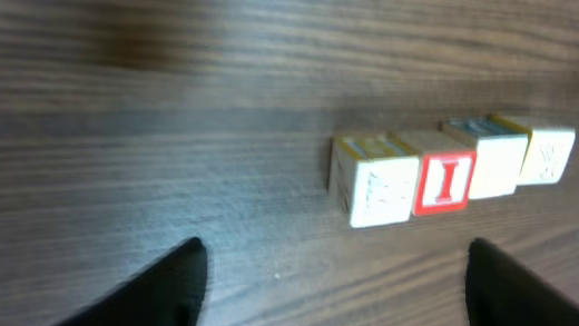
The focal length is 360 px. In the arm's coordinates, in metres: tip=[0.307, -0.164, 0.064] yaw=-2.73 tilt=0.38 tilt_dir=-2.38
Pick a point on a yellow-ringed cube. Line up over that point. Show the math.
Yellow-ringed cube: at (550, 136)
Going straight down, the gripper lands at: (272, 154)
Gap right in the picture ≈ 0.131 m
Gap up in the picture ≈ 0.004 m
Picture right, in the arm's axes = (cos(yaw), sin(yaw)) = (cos(-2.73), sin(-2.73)) = (-0.916, -0.400)
Picture up, in the arm's axes = (-sin(yaw), cos(yaw)) = (0.400, -0.916)
Move = gap right × picture right + gap up × picture up = 0.131 × (-0.916, -0.400) + 0.004 × (0.400, -0.916) = (-0.118, -0.056) m
Target = tip + move = (0.307, -0.164) + (-0.118, -0.056) = (0.189, -0.220) m
Distance to move = √((-0.118)² + (-0.056)²) = 0.131 m
Lined up already (within 0.02 m)? 0.131 ≥ 0.02, so no
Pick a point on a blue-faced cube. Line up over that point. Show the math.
Blue-faced cube: at (499, 144)
Going straight down, the gripper lands at: (272, 154)
Gap right in the picture ≈ 0.099 m
Gap up in the picture ≈ 0.004 m
Picture right, in the arm's axes = (cos(yaw), sin(yaw)) = (cos(-2.73), sin(-2.73)) = (-0.916, -0.400)
Picture up, in the arm's axes = (-sin(yaw), cos(yaw)) = (0.400, -0.916)
Move = gap right × picture right + gap up × picture up = 0.099 × (-0.916, -0.400) + 0.004 × (0.400, -0.916) = (-0.089, -0.043) m
Target = tip + move = (0.307, -0.164) + (-0.089, -0.043) = (0.218, -0.207) m
Distance to move = √((-0.089)² + (-0.043)²) = 0.099 m
Lined up already (within 0.02 m)? 0.099 ≥ 0.02, so no
